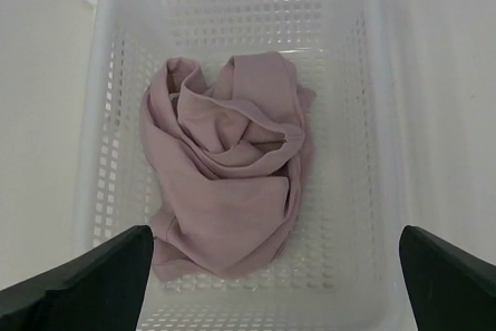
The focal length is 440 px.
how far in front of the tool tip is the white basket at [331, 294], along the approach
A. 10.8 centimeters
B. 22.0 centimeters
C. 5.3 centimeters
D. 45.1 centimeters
A.
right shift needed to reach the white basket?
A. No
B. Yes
B.
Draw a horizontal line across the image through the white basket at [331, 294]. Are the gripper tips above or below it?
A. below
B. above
B.
